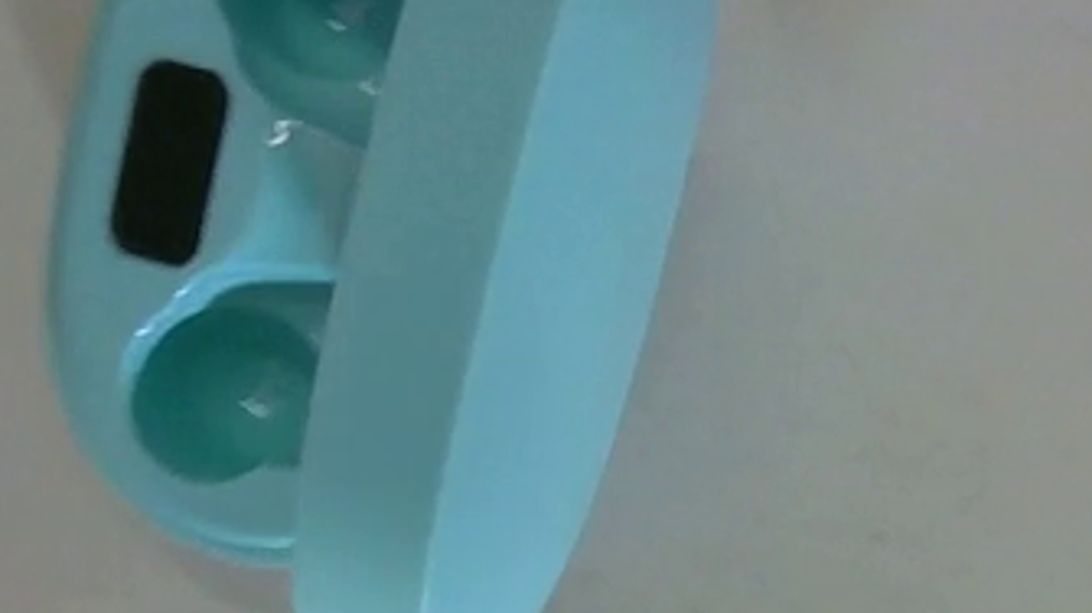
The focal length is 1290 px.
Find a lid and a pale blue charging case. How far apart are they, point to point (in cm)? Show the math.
Lid: at (539, 109), depth ≈ 6.2 cm
Pale blue charging case: at (379, 141), depth ≈ 6.1 cm
Difference in the image plane ≈ 0.8 cm
Depth difference = 6.2 − 6.1 = 0.1 cm
Straight-line distance = √(difference in the image plane² + depth difference²) = √(0.8² + 0.1²) = 0.8 cm
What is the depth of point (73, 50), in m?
0.12
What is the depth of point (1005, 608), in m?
0.11
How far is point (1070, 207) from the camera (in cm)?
10.7
